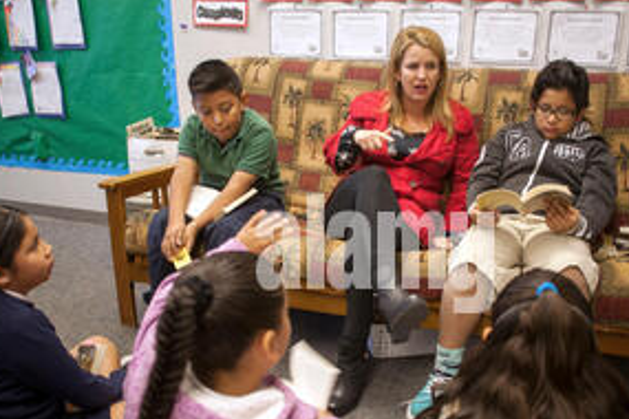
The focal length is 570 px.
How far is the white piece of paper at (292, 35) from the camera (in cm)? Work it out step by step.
Edge pixels: (269, 32), (322, 32)
Actual size ≈ 25.0 cm
Size in pixels = 322 - 269 = 53 px
Distance = focal length × actual size / size in pixels = 570 × 25.0 / 53 = 268.9 cm
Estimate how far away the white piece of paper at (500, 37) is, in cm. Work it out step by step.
Edge pixels: (471, 37), (536, 37)
Actual size ≈ 27.4 cm
Size in pixels = 536 - 471 = 65 px
Distance = focal length × actual size / size in pixels = 570 × 27.4 / 65 = 240.3 cm
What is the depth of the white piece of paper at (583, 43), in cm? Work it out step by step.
Edge pixels: (547, 39), (618, 39)
Actual size ≈ 28.7 cm
Size in pixels = 618 - 547 = 71 px
Distance = focal length × actual size / size in pixels = 570 × 28.7 / 71 = 230.4 cm
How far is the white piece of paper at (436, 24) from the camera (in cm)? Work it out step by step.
Edge pixels: (401, 25), (460, 25)
Actual size ≈ 25.7 cm
Size in pixels = 460 - 401 = 59 px
Distance = focal length × actual size / size in pixels = 570 × 25.7 / 59 = 248.3 cm
